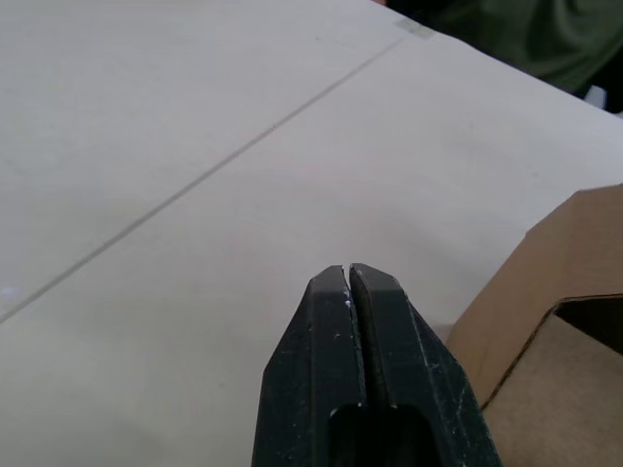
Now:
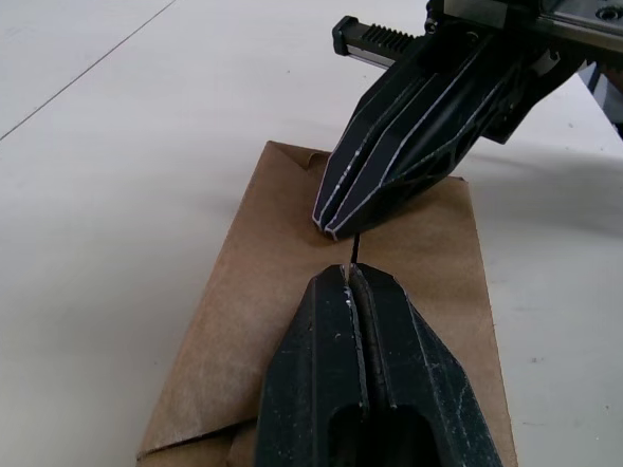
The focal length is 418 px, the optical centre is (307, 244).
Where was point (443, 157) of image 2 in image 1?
moved
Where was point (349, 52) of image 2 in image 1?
moved
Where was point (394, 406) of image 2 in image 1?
on the gripper
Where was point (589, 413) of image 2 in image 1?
out of view
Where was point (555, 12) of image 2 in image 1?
out of view
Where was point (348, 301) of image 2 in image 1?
on the gripper
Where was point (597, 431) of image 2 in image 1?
out of view
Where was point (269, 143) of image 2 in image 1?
[531, 233]
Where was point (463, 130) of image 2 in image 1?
moved
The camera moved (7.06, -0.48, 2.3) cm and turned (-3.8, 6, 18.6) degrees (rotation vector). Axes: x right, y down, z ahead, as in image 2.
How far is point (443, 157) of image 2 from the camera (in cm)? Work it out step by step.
Match in image 1: it moved, so can't triangulate
Depth by eye ≈ 10.8 cm
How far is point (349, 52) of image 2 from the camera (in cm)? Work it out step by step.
Match in image 1: it moved, so can't triangulate
Depth by eye ≈ 16.0 cm
